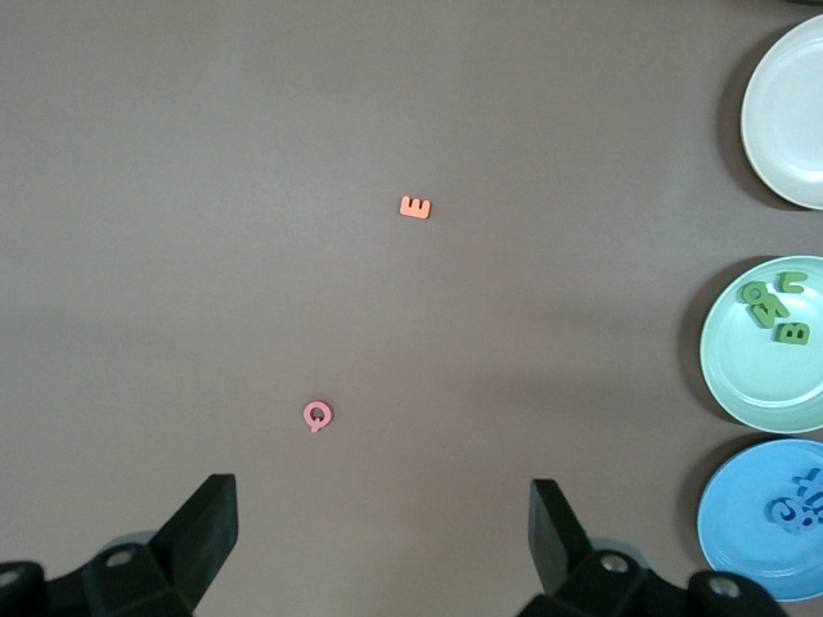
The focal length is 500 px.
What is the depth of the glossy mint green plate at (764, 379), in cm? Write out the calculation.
Physical span ≈ 18.7 cm
Opposite edges: (761, 264), (761, 428)
Apparent span = 428 - 264 = 164 px
Depth = focal length · physical span / apparent span = 500 · 18.7 / 164 = 57.0 cm
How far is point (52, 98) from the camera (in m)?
0.57
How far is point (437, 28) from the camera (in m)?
0.54
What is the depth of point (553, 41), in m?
0.54
